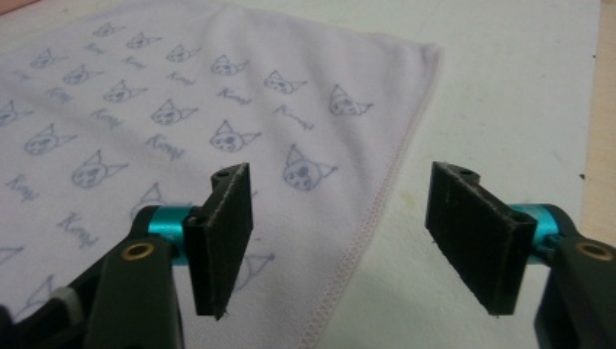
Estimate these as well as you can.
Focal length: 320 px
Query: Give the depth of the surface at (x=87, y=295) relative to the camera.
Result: From where the picture was taken, the surface at (x=87, y=295) is about 6.3 cm away.
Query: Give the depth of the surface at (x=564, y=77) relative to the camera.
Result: From where the picture was taken, the surface at (x=564, y=77) is about 21.0 cm away.
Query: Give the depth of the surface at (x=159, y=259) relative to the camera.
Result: From where the picture was taken, the surface at (x=159, y=259) is about 6.2 cm away.
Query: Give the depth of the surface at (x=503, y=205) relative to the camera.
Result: From where the picture was taken, the surface at (x=503, y=205) is about 7.4 cm away.
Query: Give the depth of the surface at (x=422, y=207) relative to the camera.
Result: From where the picture was taken, the surface at (x=422, y=207) is about 15.3 cm away.
